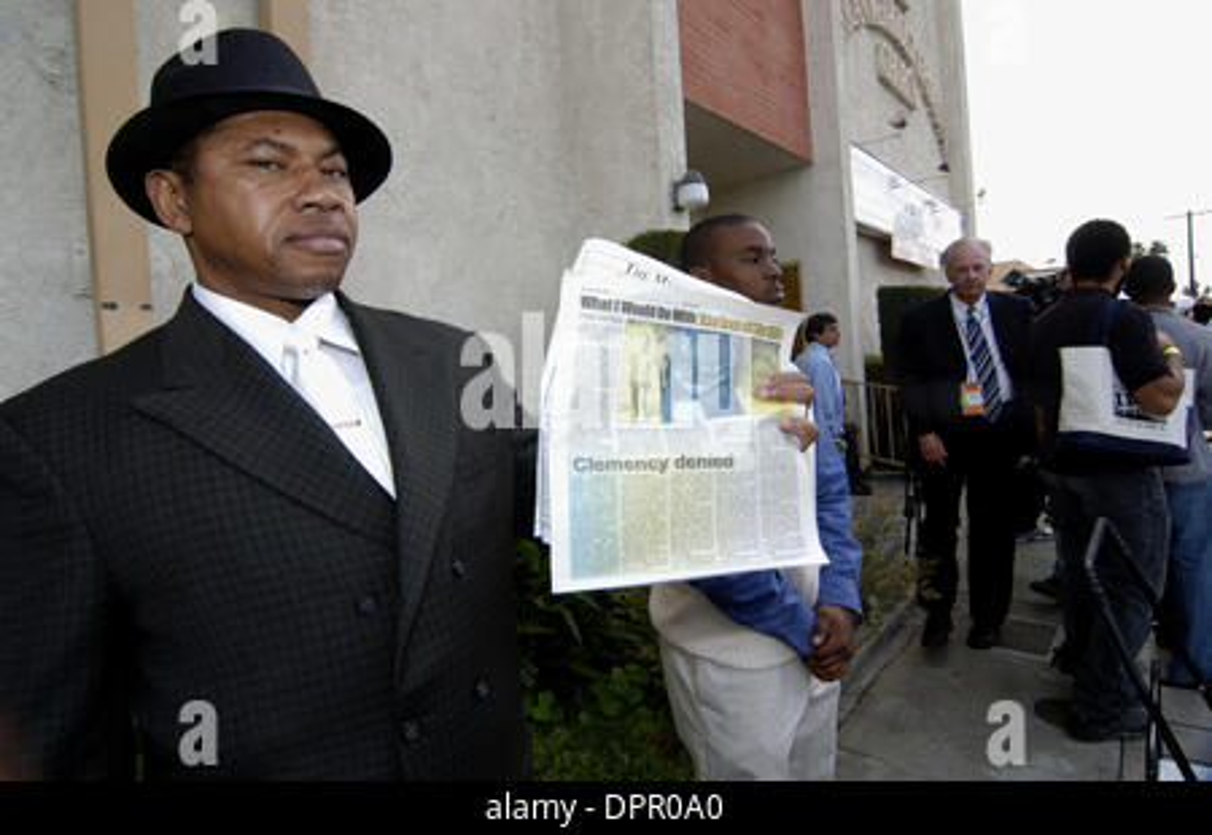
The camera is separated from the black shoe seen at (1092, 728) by 204.4 cm.
